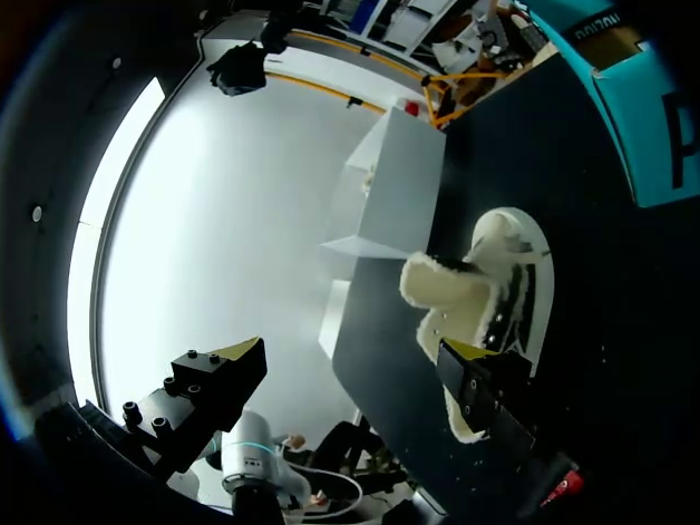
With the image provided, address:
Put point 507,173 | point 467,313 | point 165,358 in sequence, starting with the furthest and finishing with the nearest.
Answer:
point 165,358 → point 507,173 → point 467,313

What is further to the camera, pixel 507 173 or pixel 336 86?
pixel 336 86

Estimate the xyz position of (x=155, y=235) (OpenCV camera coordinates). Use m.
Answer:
(-1.439, -0.193, 1.298)

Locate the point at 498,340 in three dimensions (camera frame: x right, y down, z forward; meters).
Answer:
(0.120, 0.064, 0.156)

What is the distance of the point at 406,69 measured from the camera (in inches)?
53.86

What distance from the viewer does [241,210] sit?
150.6 cm

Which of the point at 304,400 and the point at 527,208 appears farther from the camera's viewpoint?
the point at 304,400

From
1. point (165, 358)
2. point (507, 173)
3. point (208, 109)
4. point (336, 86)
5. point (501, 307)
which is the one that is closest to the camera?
point (501, 307)

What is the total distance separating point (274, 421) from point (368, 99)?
298.1 centimetres

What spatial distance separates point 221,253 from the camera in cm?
146.2

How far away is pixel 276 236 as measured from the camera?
61.96 inches

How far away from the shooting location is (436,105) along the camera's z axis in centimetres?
170.4

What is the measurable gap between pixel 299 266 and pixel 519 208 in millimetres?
1487

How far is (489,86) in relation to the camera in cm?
121.7

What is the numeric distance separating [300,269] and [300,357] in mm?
636

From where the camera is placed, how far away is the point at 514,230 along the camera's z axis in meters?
0.186

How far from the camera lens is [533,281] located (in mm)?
168

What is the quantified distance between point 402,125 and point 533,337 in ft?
1.400

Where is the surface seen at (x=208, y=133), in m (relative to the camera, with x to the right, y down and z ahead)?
(-1.126, -1.022, 1.422)

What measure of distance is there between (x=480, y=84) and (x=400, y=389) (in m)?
2.059

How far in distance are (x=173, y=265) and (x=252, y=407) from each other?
3.939ft

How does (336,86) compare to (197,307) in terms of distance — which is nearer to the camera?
(197,307)

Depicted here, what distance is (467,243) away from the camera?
1.067 ft
